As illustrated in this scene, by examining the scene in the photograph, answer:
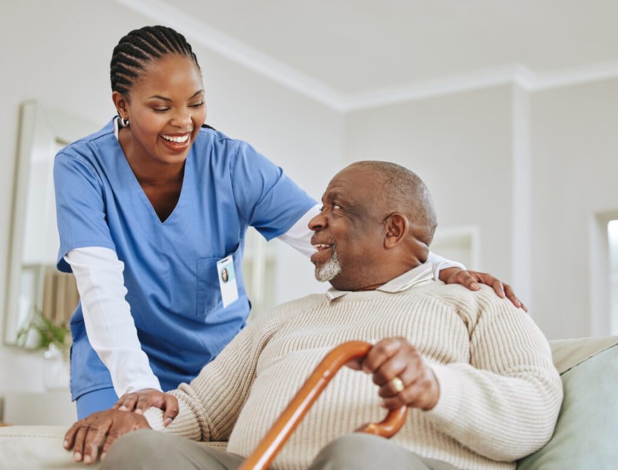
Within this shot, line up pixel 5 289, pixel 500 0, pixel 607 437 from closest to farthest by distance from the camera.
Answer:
pixel 607 437 → pixel 5 289 → pixel 500 0

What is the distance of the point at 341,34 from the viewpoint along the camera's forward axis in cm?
465

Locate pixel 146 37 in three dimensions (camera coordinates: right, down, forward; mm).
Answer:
(-351, -426, 1561)

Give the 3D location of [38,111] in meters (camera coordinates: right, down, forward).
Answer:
(-1.26, -0.58, 3.36)

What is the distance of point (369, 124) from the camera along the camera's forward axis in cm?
575

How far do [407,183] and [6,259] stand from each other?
2372 mm

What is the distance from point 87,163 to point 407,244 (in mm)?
728

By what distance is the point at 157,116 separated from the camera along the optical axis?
152cm

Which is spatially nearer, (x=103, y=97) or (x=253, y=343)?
(x=253, y=343)

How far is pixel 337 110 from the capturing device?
5805 mm

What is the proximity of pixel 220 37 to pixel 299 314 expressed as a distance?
11.6 feet

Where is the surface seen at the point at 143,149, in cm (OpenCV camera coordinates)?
(-37, -19, 163)

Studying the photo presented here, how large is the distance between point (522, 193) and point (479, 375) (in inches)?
168

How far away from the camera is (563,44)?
15.4ft

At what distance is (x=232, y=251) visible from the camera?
182 cm

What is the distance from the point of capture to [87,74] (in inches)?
147

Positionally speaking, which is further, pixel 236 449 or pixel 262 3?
pixel 262 3

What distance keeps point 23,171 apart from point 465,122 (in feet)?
10.5

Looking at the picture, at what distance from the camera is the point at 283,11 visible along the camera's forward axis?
4352mm

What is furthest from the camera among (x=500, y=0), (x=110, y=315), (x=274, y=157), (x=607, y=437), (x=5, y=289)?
(x=274, y=157)

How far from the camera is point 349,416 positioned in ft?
3.55

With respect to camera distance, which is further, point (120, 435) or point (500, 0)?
point (500, 0)

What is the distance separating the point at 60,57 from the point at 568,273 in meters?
3.47
